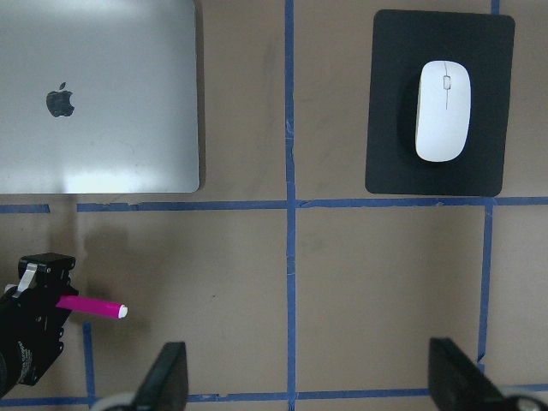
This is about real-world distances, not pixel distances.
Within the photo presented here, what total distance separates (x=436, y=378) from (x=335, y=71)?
1.258ft

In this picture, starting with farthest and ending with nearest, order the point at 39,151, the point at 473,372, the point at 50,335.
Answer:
the point at 39,151 → the point at 50,335 → the point at 473,372

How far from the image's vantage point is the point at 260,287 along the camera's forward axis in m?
0.481

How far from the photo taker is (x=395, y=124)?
1.524ft

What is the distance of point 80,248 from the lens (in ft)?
1.544

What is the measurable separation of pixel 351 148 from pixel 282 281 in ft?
0.585

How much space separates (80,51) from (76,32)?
0.020 metres

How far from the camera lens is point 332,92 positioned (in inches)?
18.07

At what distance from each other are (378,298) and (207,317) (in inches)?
8.26

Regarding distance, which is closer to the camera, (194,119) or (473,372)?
(473,372)

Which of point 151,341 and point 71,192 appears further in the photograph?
point 151,341

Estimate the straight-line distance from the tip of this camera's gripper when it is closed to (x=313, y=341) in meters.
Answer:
0.350

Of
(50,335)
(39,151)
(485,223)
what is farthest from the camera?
(485,223)

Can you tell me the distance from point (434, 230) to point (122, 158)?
0.377 meters

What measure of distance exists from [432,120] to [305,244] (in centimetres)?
20.0

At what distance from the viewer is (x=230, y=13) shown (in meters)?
0.447

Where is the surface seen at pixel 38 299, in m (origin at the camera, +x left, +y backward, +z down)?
(0.227, -0.380, 0.090)

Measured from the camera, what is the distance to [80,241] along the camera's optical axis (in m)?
0.470

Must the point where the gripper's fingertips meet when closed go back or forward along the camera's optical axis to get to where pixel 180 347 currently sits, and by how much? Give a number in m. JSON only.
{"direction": "back", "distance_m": 0.021}

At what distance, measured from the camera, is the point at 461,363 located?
12.3 centimetres

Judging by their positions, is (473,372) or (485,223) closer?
(473,372)

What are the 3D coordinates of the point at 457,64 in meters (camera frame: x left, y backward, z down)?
(-0.202, -0.442, -0.157)

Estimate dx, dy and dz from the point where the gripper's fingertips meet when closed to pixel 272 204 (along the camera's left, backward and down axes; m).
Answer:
(0.015, -0.311, -0.059)

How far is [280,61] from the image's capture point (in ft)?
1.487

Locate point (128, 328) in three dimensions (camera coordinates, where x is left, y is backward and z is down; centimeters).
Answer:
(17.8, -48.3, 14.9)

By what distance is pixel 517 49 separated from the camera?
18.09 inches

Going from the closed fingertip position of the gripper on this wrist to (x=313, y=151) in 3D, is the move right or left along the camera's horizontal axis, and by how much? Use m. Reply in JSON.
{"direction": "right", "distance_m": 0.033}
